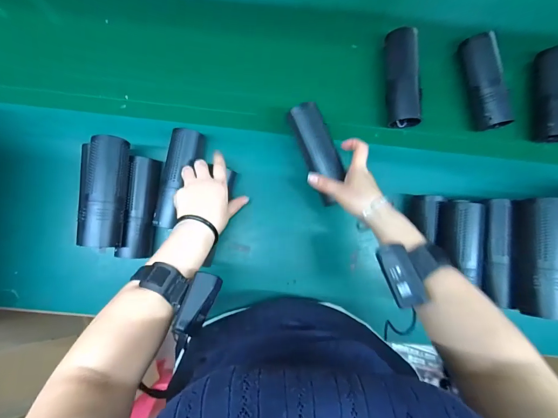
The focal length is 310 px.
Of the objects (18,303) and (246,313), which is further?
(18,303)

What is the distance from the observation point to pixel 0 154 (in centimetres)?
51.4

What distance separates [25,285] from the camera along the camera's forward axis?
50.4cm

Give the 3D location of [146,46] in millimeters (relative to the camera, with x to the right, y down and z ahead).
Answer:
(-264, -322, 614)

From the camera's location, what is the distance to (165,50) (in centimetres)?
63.0

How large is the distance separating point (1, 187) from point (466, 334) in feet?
2.36

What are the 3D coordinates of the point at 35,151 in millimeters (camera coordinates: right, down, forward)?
(-425, -100, 526)

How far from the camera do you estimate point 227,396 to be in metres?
0.18

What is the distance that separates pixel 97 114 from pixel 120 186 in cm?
19.2

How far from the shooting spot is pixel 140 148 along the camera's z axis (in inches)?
23.12

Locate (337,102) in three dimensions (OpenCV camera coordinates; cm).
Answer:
(11.9, -22.1, 65.9)

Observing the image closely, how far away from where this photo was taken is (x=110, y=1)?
0.58 m

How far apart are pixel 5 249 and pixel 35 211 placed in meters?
0.08

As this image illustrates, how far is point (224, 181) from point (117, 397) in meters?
0.29

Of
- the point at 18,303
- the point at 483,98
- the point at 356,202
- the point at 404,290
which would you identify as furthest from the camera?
the point at 483,98

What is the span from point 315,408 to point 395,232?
0.26 m

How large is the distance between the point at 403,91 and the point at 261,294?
43.1 cm

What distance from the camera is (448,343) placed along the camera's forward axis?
13.88 inches

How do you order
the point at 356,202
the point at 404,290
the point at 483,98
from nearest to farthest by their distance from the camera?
the point at 404,290, the point at 356,202, the point at 483,98

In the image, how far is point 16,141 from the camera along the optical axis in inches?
20.40

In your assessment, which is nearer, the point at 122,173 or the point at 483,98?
the point at 122,173

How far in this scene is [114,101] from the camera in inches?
22.81

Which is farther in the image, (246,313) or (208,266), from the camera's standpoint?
(208,266)
